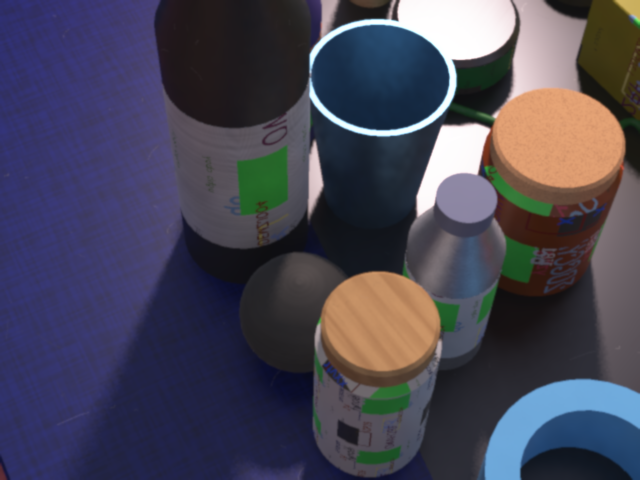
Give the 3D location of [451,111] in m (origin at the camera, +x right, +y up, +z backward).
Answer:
(0.086, 0.084, -0.793)

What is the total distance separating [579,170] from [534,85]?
0.19m

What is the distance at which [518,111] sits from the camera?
25.73 inches

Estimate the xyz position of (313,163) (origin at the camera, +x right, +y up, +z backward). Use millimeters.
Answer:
(-4, 49, -769)

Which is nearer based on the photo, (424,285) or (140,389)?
(424,285)

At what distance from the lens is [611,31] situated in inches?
30.25

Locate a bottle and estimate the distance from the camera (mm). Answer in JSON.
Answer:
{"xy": [458, 262], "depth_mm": 603}

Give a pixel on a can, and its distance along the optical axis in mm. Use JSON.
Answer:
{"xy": [468, 36], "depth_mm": 782}

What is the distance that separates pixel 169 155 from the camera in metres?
0.77

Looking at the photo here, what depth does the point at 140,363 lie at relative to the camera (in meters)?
0.69

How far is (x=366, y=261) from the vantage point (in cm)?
72.9

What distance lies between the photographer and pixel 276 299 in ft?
2.10

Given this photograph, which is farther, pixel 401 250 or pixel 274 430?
pixel 401 250

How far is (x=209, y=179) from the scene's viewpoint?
2.083 feet

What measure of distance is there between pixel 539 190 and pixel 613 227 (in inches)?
5.30

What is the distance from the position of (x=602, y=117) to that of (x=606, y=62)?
0.490 ft

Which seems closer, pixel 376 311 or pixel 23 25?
pixel 376 311

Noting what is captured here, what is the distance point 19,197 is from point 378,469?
11.27 inches

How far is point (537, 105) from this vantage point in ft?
2.15
